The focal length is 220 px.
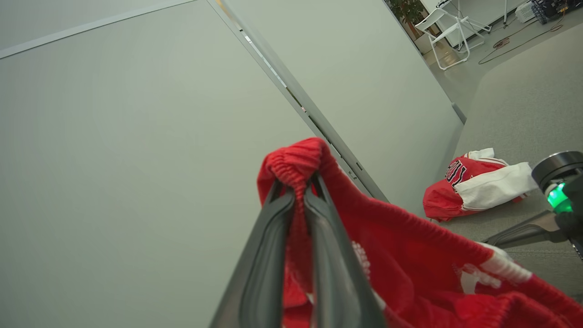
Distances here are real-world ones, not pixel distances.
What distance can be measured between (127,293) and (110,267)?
0.199ft

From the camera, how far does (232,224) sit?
1.780 feet

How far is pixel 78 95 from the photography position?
18.04 inches

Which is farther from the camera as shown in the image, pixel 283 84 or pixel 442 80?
pixel 442 80

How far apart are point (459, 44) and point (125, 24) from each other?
13.873 feet

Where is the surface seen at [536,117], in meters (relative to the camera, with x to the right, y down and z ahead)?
(0.645, -0.103, 0.552)

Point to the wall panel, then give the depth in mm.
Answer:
(136, 160), 476 mm

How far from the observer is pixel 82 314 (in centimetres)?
36.1

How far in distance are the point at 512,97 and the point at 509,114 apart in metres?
0.11

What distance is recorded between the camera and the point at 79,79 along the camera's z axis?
468 mm

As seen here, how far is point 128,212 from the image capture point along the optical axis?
0.44 meters

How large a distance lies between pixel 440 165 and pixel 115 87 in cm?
130.5

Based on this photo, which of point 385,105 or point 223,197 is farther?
point 385,105

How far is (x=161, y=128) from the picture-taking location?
521 mm

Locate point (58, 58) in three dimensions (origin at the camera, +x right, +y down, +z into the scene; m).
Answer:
(-0.525, -0.219, 0.459)

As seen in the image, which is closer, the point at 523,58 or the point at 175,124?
the point at 175,124

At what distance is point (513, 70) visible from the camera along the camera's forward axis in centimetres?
85.1

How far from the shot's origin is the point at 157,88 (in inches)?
21.33
